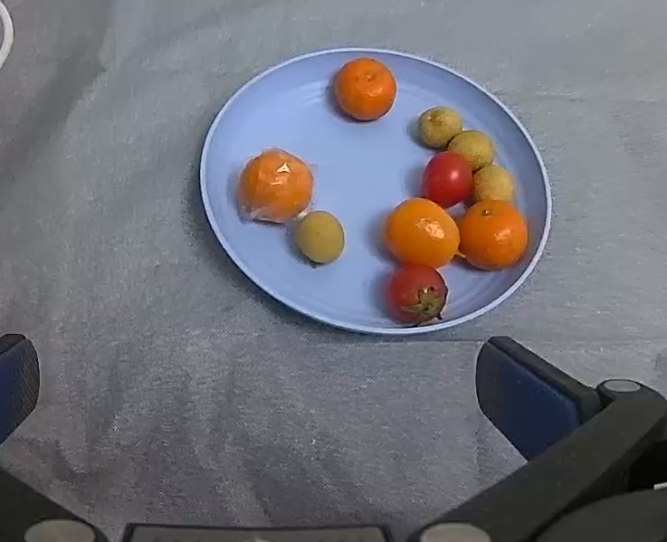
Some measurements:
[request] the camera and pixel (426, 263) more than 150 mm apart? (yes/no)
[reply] yes
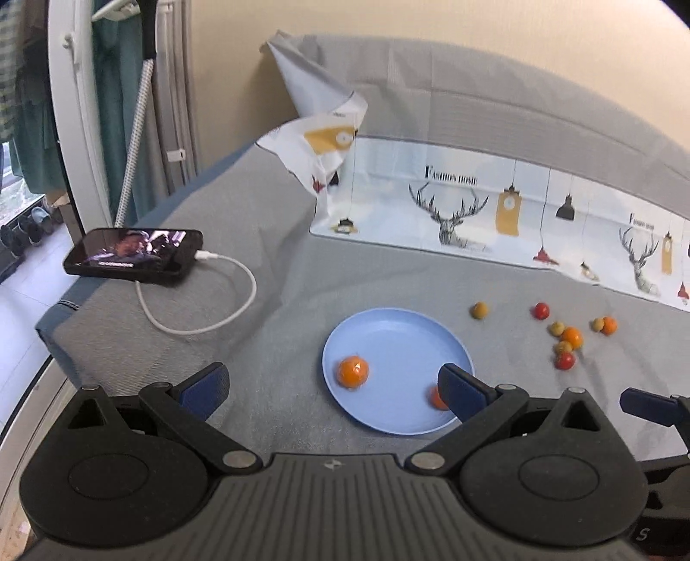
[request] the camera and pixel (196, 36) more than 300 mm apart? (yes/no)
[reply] yes
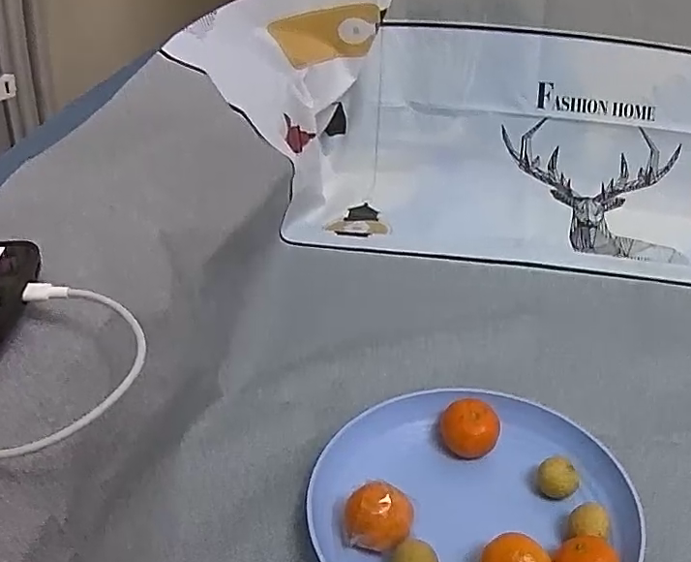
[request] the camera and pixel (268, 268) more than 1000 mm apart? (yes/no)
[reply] no
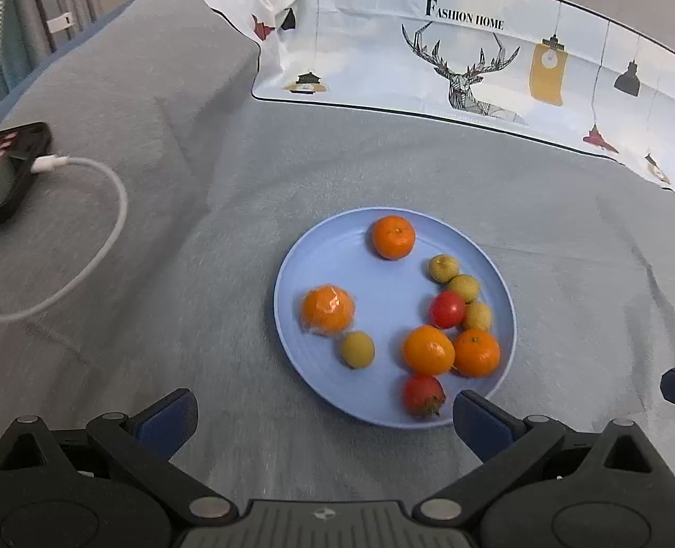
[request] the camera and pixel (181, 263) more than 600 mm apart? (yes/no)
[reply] no
